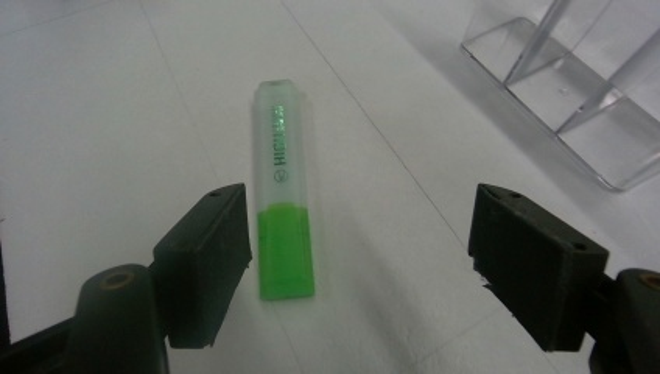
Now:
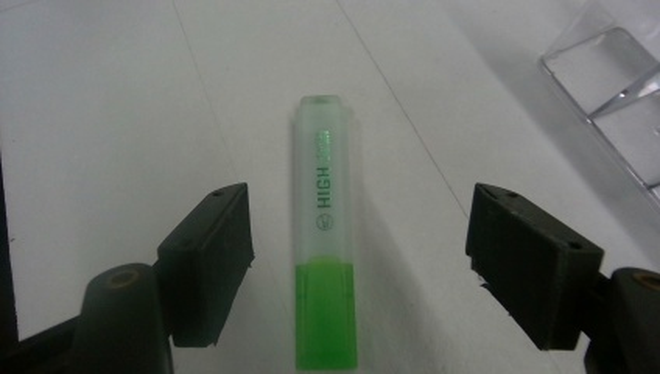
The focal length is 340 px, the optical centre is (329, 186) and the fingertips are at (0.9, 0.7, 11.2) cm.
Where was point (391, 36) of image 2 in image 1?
[335, 34]
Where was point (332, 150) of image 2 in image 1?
[286, 121]
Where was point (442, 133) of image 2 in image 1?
[383, 105]
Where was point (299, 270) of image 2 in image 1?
[260, 217]
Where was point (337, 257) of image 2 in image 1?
[292, 202]
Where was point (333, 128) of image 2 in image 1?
[287, 104]
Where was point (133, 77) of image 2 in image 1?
[114, 81]
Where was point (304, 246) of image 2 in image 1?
[263, 198]
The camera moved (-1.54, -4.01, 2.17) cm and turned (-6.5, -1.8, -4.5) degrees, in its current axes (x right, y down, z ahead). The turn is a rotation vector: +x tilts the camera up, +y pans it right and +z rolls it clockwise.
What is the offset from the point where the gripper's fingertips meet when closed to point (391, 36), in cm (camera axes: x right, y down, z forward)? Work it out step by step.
Same point in image 1: (335, 34)
Lens distortion: small
With the camera's turn undone = (335, 34) rotated by (6.5, 1.8, 4.5) degrees = (361, -14)
Disparity in y = -14 − 36 = -50 px
Pixels from centre = -14 − 186 = -200 px
Depth = (focal length × move down − pixels from centre × move ahead) / disparity = (340 × (-4.01) − (-200) × 2.17) / (-50) = (-1363.4 − (-434)) / (-50) = -929.4 / (-50) = 18.6 cm
Right of the camera = (x − centre x) × depth / focal length = (391 − 329) × 18.6 / 340 = 3.4 cm
Down from the camera = (y − centre y) × depth / focal length = (36 − 186) × 18.6 / 340 = -8.2 cm
From the fingertips = (right, down, depth) − fingertips = (3.4, -8.2, 18.6) − (0.9, 0.7, 11.2) = (2.5, -8.9, 7.4) cm
Would the fingertips close on that exact spot? no
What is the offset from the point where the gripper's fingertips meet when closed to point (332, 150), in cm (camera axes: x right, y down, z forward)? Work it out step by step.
Same point in image 1: (286, 121)
Lens distortion: small
With the camera's turn undone = (286, 121) rotated by (6.5, 1.8, 4.5) degrees = (303, 77)
Disparity in y = 77 − 150 = -73 px
Pixels from centre = 77 − 186 = -109 px
Depth = (focal length × move down − pixels from centre × move ahead) / disparity = (340 × (-4.01) − (-109) × 2.17) / (-73) = (-1363.4 − (-236.53)) / (-73) = -1126.87 / (-73) = 15.4 cm
Right of the camera = (x − centre x) × depth / focal length = (332 − 329) × 15.4 / 340 = 0.1 cm
Down from the camera = (y − centre y) × depth / focal length = (150 − 186) × 15.4 / 340 = -1.6 cm
From the fingertips = (right, down, depth) − fingertips = (0.1, -1.6, 15.4) − (0.9, 0.7, 11.2) = (-0.8, -2.3, 4.2) cm
Would the fingertips close on that exact spot? no
